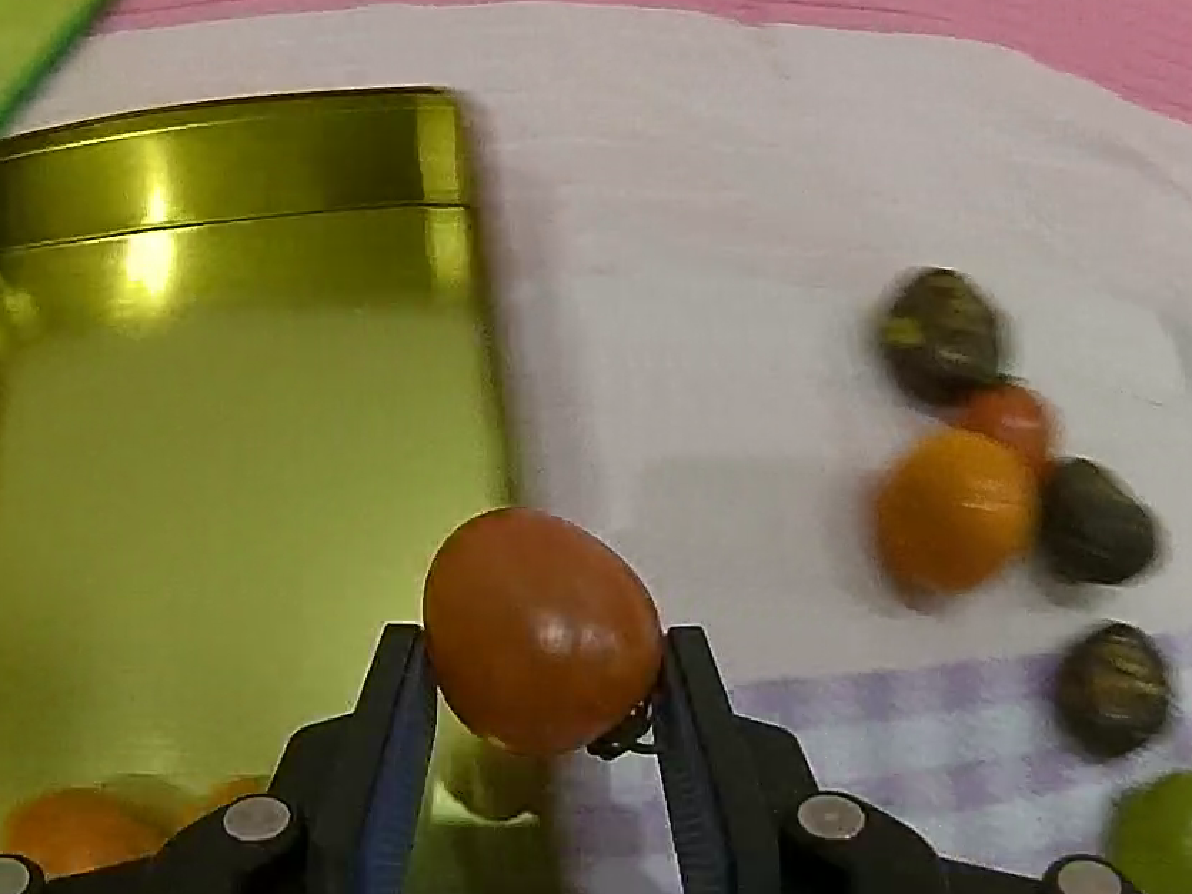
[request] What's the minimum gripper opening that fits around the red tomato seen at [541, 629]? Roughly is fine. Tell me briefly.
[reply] About 3 cm.
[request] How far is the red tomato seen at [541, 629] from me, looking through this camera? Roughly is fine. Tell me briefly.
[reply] The depth is 11 cm.
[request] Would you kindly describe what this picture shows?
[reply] A black gripper holds a reddish-orange, tomato-like item near the edge of a shiny gold tray, with orange, red, green and dark striped round objects resting around it on pale and checked cloth.
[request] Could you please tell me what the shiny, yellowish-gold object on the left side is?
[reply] It looks like a shiny, gold-coloured metal tray.
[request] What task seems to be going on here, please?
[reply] Sorting produce with a gripper
